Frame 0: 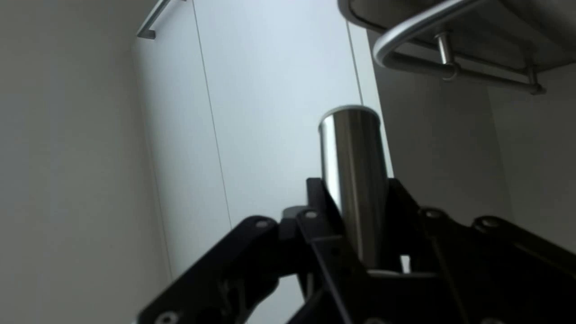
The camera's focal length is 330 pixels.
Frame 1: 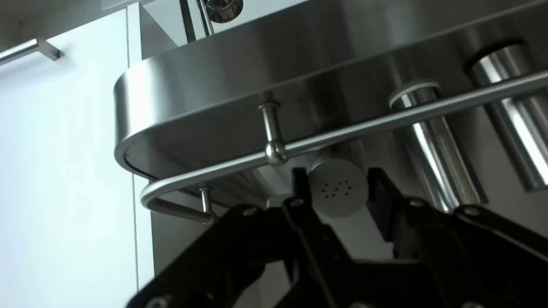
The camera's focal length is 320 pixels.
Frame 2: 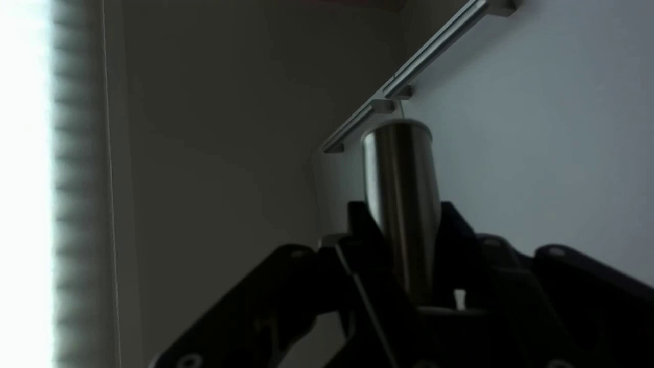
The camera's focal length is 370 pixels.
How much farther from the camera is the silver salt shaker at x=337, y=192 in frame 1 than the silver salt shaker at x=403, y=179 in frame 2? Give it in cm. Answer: 2.8 centimetres.
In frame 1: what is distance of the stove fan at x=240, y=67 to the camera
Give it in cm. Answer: 18.2 centimetres.
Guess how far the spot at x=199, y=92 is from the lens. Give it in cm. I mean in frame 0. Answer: 59.3 centimetres.
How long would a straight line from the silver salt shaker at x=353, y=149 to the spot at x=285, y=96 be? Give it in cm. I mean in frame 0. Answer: 28.9 centimetres.
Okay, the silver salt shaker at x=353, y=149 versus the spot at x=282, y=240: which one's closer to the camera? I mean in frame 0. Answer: The spot at x=282, y=240.
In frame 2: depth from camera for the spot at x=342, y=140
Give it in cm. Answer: 62.0 centimetres.
